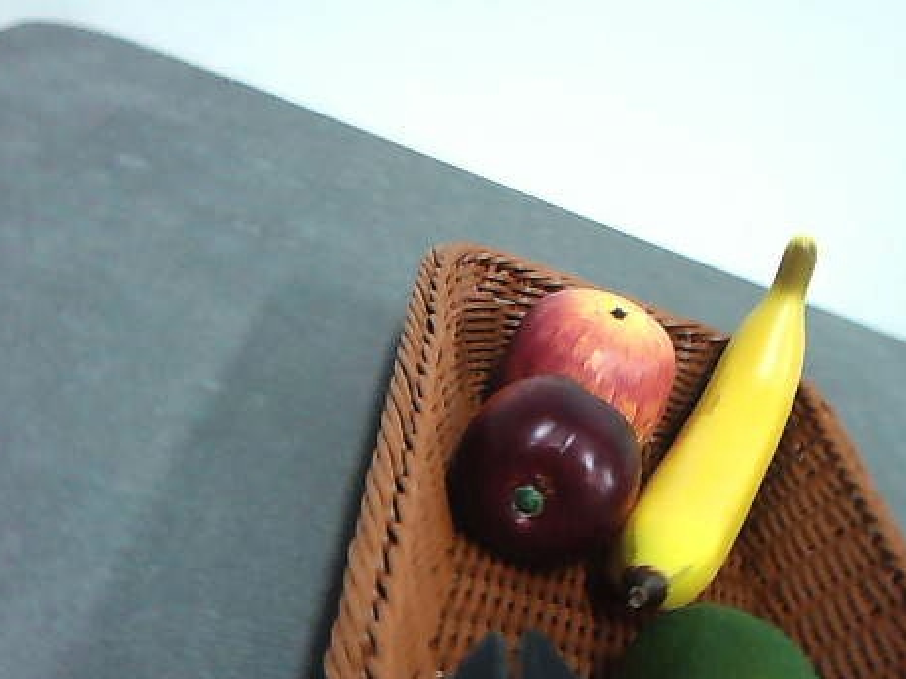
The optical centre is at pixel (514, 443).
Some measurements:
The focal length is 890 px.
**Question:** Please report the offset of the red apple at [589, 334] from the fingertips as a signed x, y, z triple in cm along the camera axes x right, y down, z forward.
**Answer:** (2.8, -7.2, 22.1)

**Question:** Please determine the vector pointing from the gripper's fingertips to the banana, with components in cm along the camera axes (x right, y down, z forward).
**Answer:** (5.5, -0.1, 17.8)

